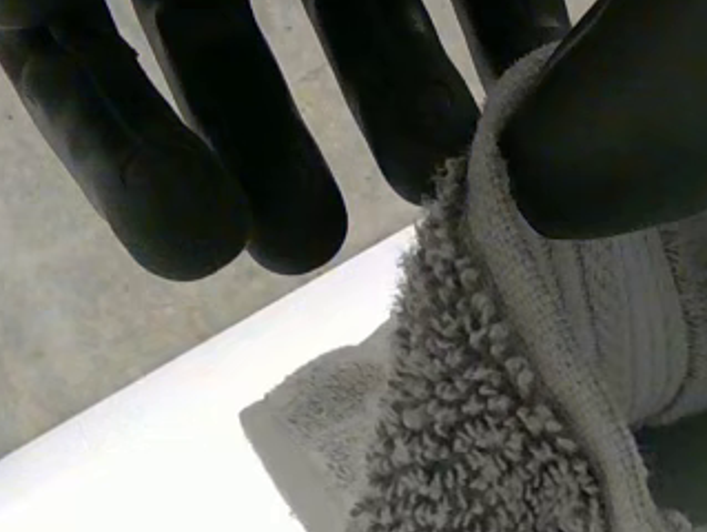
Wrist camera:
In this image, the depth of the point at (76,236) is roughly 677 mm.
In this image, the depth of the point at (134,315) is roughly 694 mm.
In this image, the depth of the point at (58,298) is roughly 684 mm.
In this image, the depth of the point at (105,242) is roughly 681 mm.
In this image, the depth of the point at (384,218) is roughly 705 mm.
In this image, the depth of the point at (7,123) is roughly 658 mm.
